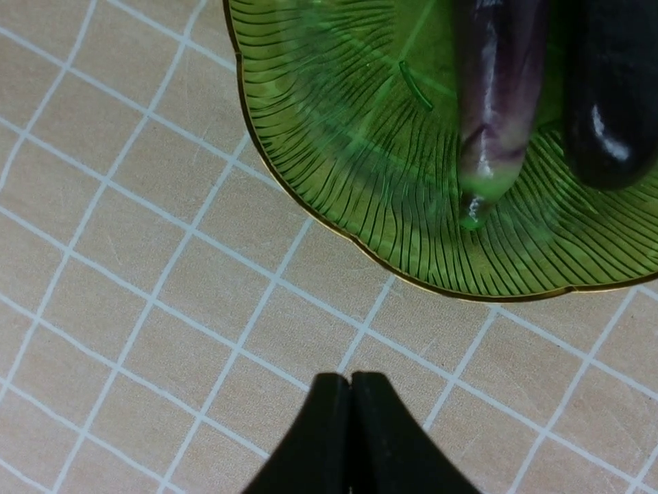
Which is at a greater distance from the camera, pixel [401, 431] or pixel [238, 25]?
pixel [238, 25]

Camera-to-pixel [83, 88] range?
approx. 12.4 inches

In terms of distance to the camera, which is greater: pixel [328, 140] or pixel [317, 414]?
pixel [328, 140]

How far from pixel [328, 140] is pixel [401, 431]?
approx. 8.6 inches

How far does pixel [507, 286] lie from the point of view of this shot?
approx. 10.6 inches

I'd like the distance from the camera to pixel [617, 63].
approx. 10.0 inches

Distance of pixel [83, 88] relative to pixel [507, 286]?
approx. 9.0 inches

